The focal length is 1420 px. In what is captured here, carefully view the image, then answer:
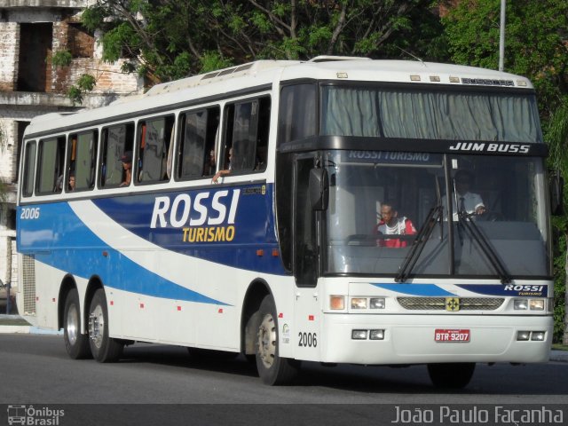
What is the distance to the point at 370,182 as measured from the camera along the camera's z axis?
1464 cm

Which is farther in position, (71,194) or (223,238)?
(71,194)

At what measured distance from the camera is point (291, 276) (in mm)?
15234

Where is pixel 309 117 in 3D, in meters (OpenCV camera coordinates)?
(0.27, -1.02, 15.10)

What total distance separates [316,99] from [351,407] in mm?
3448

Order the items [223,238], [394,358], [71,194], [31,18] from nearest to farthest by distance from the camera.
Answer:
[394,358]
[223,238]
[71,194]
[31,18]

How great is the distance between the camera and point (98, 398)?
1430 centimetres

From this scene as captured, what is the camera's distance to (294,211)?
1523 cm

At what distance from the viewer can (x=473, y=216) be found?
1481cm

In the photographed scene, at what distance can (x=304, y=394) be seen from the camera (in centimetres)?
1480

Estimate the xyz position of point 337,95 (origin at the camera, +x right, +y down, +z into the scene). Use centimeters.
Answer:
(57, -124, 1498)

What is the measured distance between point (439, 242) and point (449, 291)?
516 mm

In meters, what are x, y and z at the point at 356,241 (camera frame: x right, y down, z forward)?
(0.74, 0.30, 14.49)

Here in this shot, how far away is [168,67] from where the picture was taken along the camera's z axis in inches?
1555

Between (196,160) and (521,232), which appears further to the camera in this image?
(196,160)

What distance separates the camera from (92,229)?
21219mm

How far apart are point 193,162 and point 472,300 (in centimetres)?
477

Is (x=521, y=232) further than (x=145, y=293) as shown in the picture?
No

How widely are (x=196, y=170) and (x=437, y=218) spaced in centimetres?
419

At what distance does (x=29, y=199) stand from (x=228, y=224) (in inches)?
318

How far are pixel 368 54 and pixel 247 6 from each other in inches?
166

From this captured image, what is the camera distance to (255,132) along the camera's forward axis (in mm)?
16188

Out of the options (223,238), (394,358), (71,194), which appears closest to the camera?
(394,358)
